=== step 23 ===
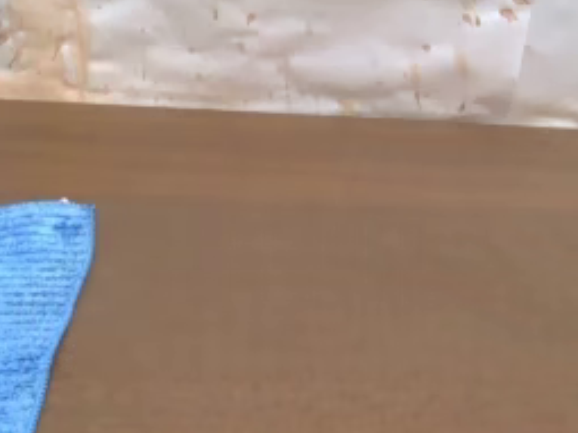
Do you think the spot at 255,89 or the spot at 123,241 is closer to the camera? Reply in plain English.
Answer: The spot at 123,241 sits closer.
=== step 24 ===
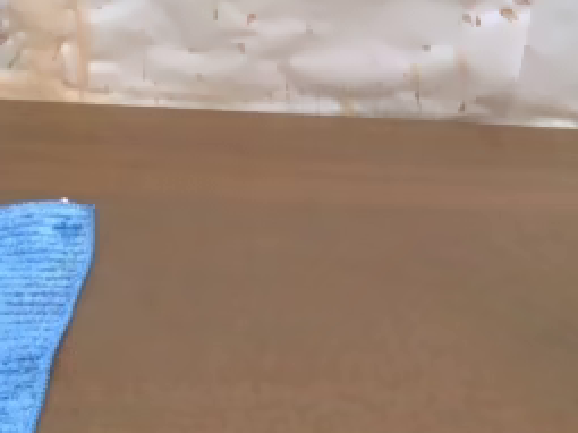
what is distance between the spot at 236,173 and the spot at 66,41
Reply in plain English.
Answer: Around 18.8 cm, point to point.
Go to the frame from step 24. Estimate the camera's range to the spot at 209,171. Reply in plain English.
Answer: Approximately 52.5 cm.
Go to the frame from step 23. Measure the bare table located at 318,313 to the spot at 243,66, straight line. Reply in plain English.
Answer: approx 28.0 cm
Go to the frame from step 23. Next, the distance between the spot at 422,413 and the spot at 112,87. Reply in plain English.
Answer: About 39.3 cm, straight-line.
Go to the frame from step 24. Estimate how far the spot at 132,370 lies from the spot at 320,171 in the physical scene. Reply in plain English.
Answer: I get 23.9 cm.
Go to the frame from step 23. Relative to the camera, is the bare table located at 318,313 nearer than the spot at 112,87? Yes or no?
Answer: Yes.
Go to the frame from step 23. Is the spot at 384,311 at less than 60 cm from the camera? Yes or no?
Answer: Yes.
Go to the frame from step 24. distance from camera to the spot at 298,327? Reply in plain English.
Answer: The camera is 38.9 cm from the spot at 298,327.
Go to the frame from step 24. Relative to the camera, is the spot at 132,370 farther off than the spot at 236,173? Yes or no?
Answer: No.
